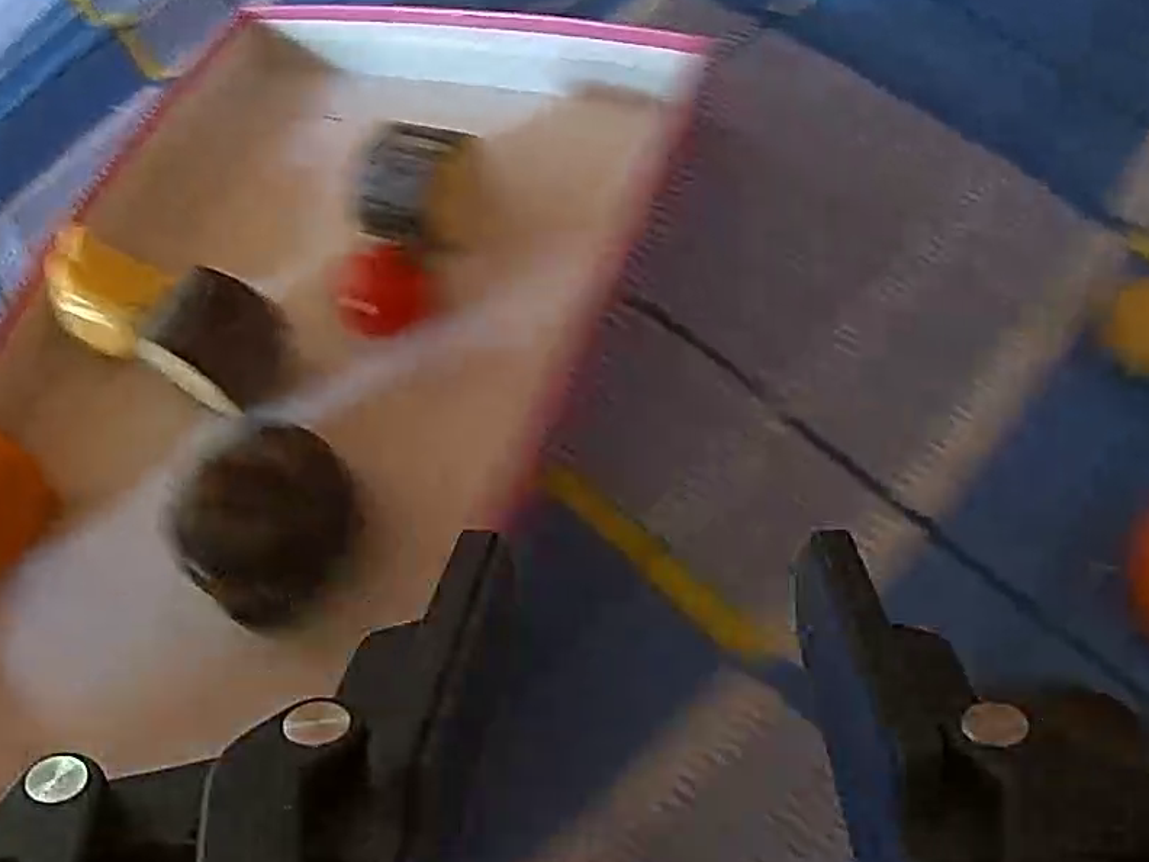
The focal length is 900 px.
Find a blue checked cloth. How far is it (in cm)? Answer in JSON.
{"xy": [998, 77], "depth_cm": 26.7}
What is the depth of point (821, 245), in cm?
24.0
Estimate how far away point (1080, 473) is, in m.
0.20
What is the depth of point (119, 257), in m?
0.24
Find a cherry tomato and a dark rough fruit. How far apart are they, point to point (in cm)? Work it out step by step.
Cherry tomato: at (385, 288), depth ≈ 22.8 cm
Dark rough fruit: at (264, 517), depth ≈ 18.2 cm
Offset in the image plane ≈ 5.4 cm
Depth offset = 22.8 - 18.2 = 4.6 cm
Straight-line distance = √(offset in the image plane² + depth offset²) = √(5.4² + 4.6²) = 7.1 cm
